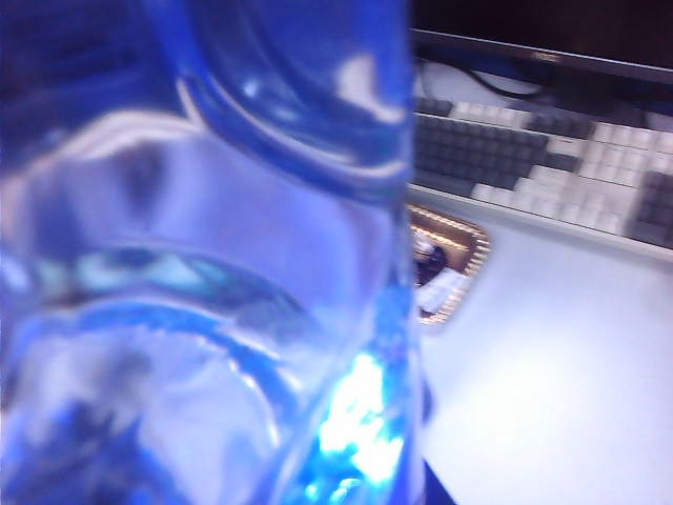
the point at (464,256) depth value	56.0 centimetres
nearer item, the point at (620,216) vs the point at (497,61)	the point at (620,216)
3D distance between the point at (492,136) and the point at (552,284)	19.6 centimetres
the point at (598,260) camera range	51.9 centimetres
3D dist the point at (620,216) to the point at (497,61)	30.7 centimetres
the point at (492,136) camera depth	59.2 centimetres
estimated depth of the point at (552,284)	52.2 centimetres
